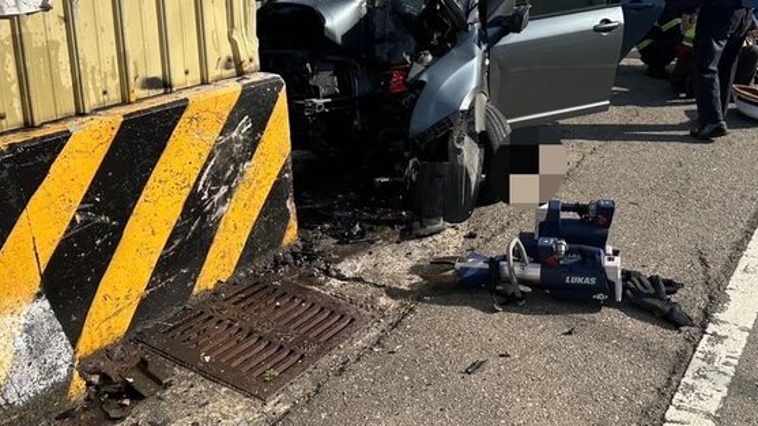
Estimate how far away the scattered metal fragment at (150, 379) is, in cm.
330.9
